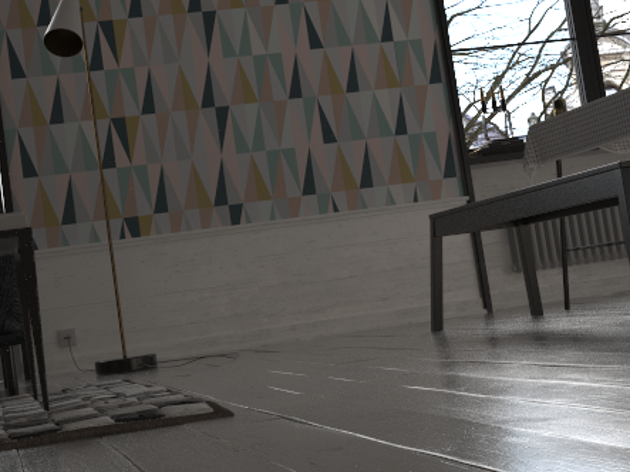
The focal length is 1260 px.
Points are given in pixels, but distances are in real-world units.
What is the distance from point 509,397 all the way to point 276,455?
531mm

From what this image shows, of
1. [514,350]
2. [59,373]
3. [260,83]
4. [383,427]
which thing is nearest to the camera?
[383,427]

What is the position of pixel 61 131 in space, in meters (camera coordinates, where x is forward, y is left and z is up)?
(6.00, 1.23, 0.51)

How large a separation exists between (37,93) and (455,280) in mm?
2289

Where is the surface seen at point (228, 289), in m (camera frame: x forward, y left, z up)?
(6.15, 0.43, -0.26)

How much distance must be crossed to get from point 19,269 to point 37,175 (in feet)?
7.68

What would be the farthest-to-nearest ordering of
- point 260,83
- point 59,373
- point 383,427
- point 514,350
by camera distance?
point 260,83 → point 59,373 → point 514,350 → point 383,427

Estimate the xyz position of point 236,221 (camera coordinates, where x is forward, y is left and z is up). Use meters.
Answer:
(6.19, 0.39, 0.07)

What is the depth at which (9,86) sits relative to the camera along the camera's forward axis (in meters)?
5.96

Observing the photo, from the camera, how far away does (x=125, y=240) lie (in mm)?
6013

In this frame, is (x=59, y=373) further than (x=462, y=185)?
No

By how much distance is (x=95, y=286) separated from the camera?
5982 millimetres

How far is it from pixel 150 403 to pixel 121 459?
0.80 metres

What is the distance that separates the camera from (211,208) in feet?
20.2

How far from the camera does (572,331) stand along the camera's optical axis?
12.2ft

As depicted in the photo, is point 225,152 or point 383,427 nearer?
point 383,427

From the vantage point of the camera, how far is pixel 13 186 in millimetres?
5925

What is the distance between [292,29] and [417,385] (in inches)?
158

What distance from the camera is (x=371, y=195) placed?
6377mm

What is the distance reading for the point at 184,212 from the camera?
6.13 metres

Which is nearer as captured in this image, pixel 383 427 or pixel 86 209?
pixel 383 427

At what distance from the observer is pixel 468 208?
462cm

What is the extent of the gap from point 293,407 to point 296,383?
72cm
